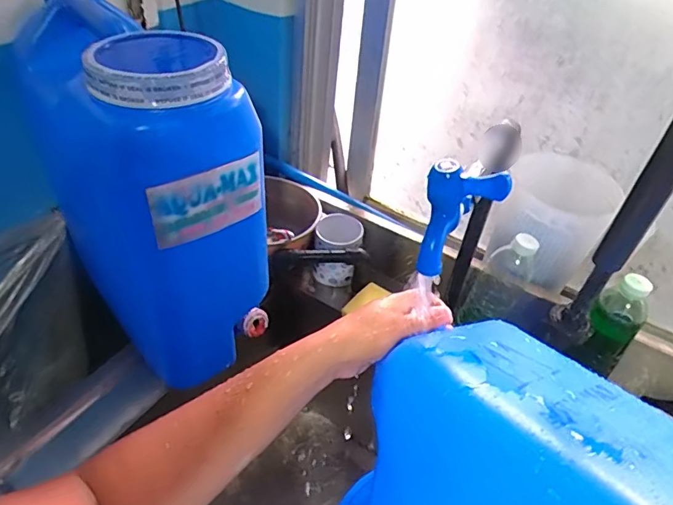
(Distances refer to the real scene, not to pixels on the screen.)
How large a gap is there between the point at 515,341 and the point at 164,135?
0.348m

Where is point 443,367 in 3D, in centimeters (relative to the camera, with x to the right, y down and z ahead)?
(7.8, 8.5, 35.3)

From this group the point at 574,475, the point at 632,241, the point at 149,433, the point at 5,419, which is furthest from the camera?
the point at 5,419

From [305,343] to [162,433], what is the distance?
0.132 metres

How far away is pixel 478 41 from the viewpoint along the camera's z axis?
2.301 feet

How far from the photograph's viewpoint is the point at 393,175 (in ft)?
3.037

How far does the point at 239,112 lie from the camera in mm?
456

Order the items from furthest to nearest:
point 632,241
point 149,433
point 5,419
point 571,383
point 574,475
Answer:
point 5,419 > point 149,433 > point 571,383 > point 632,241 > point 574,475

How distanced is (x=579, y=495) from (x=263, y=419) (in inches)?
8.98

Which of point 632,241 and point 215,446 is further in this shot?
point 215,446

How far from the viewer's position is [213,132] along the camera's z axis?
439mm

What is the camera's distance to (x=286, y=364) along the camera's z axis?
1.283 ft

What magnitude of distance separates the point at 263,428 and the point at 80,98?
34.1cm

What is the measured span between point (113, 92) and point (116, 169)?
0.096 meters

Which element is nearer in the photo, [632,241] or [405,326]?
[632,241]

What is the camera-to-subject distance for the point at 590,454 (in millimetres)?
281

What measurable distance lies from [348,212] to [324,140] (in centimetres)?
19.4

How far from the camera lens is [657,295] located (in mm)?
736

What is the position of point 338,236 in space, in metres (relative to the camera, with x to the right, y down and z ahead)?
(0.003, -0.026, 0.790)

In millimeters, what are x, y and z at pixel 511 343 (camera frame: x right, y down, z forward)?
(145, 75, 396)

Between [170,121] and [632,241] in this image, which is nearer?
[632,241]

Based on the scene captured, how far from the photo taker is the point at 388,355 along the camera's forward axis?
398 millimetres

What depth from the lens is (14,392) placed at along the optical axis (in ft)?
2.404
